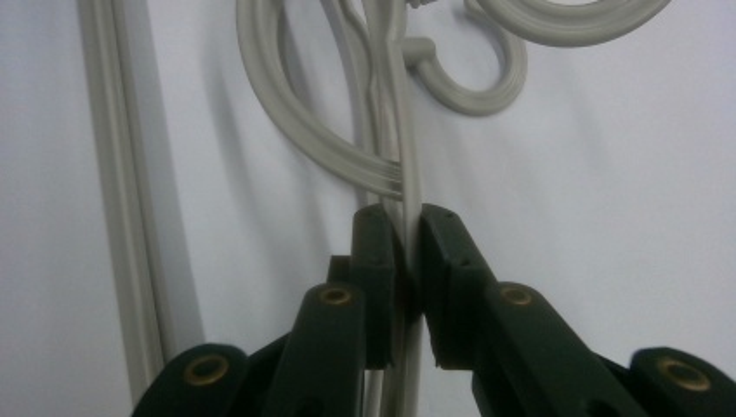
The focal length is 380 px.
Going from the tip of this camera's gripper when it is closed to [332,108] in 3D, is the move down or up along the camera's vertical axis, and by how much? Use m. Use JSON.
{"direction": "up", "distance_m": 0.053}

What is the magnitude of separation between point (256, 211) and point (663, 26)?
280 mm

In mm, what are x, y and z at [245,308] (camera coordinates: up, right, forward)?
(-36, -44, 139)

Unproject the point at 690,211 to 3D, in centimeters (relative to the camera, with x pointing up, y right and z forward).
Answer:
(-0.1, 18.4, 21.2)

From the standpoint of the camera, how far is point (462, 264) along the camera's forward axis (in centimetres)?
7.8

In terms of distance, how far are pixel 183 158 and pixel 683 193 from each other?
0.857ft

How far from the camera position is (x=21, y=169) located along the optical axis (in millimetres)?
129

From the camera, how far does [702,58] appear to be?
0.803 feet

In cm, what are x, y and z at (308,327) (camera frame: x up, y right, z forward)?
(-1.9, -1.0, 6.2)

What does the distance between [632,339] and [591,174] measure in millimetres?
84

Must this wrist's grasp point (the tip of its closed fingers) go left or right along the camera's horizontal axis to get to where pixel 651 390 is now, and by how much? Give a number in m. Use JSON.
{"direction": "right", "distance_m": 0.032}

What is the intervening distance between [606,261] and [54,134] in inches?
9.65

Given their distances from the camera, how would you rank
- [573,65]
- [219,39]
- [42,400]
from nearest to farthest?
[42,400]
[219,39]
[573,65]

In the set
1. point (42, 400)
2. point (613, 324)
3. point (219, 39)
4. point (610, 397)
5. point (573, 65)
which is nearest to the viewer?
point (610, 397)

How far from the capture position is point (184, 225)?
13.9 centimetres

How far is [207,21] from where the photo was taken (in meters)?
0.159

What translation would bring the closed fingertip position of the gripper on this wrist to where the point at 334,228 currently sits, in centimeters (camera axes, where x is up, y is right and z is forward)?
(0.1, -2.2, 4.2)

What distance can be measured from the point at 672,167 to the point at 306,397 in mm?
254

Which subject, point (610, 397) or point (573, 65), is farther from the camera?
point (573, 65)

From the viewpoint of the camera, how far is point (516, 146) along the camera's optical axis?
18.8 cm

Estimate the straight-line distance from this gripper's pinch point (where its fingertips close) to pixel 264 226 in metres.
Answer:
0.060

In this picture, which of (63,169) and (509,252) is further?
(509,252)

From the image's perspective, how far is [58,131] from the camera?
0.135 meters

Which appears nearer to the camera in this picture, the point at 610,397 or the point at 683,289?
the point at 610,397

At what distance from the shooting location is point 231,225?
0.144m

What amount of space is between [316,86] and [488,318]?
0.130m

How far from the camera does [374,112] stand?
16.4cm
